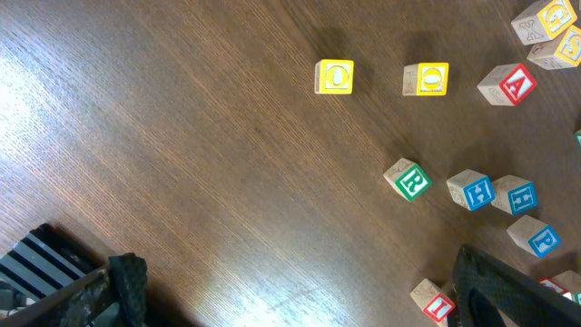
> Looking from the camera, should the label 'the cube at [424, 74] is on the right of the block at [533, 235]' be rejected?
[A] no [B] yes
[B]
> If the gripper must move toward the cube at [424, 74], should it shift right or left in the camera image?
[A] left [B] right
[B]
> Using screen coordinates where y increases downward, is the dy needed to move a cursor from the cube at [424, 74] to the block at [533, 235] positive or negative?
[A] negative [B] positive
[B]
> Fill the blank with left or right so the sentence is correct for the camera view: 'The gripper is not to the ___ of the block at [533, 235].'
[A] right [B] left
[A]
